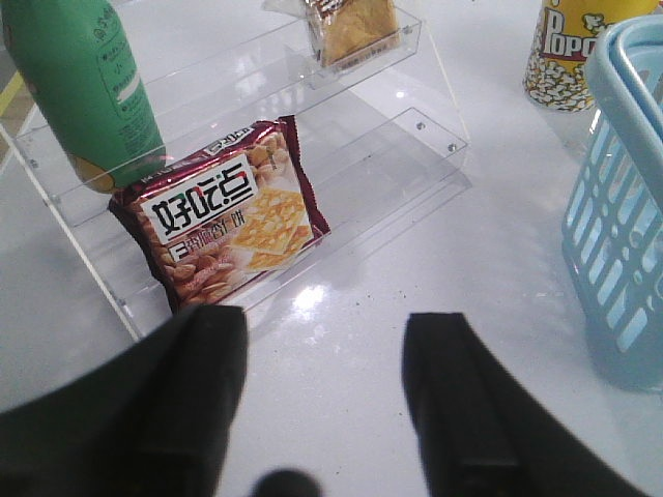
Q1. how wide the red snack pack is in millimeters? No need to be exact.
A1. 132

